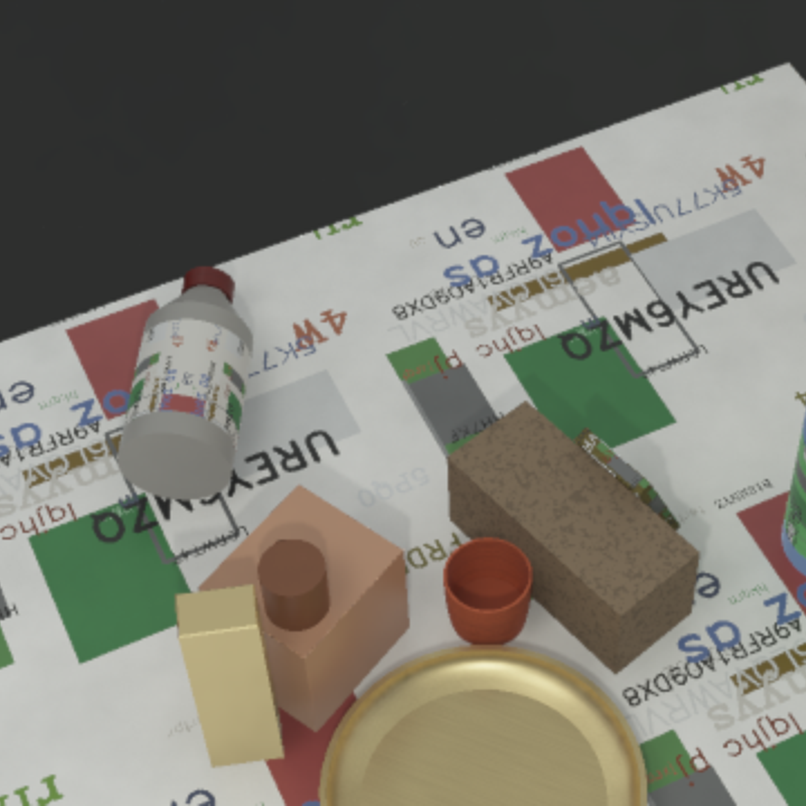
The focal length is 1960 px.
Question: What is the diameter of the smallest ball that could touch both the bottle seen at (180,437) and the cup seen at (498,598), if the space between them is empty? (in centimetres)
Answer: 13.5

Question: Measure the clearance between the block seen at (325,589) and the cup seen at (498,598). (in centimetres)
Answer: 1.9

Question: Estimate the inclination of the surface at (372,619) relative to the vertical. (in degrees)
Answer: 0

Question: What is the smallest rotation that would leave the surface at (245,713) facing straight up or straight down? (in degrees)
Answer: 90

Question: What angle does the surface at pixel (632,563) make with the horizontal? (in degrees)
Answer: 0

